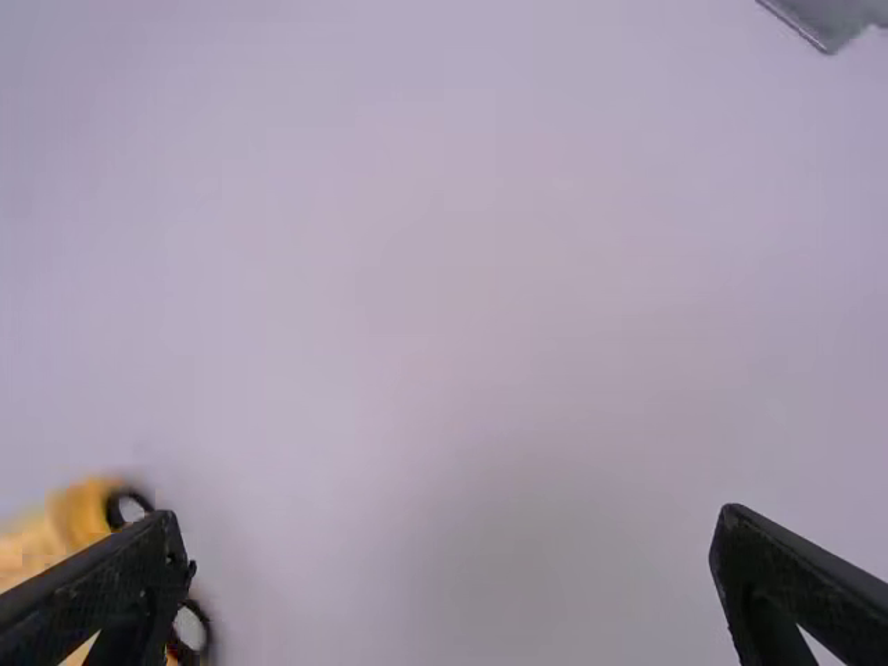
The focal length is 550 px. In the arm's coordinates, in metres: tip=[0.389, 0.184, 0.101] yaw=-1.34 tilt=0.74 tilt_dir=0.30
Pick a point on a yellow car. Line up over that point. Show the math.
Yellow car: at (90, 509)
Spot straight below the gripper: (472, 517)
Gap right in the picture ~ -0.149 m
Gap up in the picture ~ 0.003 m
Picture right, in the arm's axes = (cos(yaw), sin(yaw)) = (cos(-1.34), sin(-1.34)) = (0.229, -0.973)
Picture up, in the arm's axes = (-sin(yaw), cos(yaw)) = (0.973, 0.229)
Move = gap right * picture right + gap up * picture up = -0.149 * (0.229, -0.973) + 0.003 * (0.973, 0.229) = (-0.031, 0.146) m
Target = tip + move = (0.389, 0.184) + (-0.031, 0.146) = (0.358, 0.330) m
Length of the move = sqrt((-0.031)**2 + 0.146**2) = 0.149 m
Lined up before moving (within 0.02 m)? 0.149 >= 0.02, so no
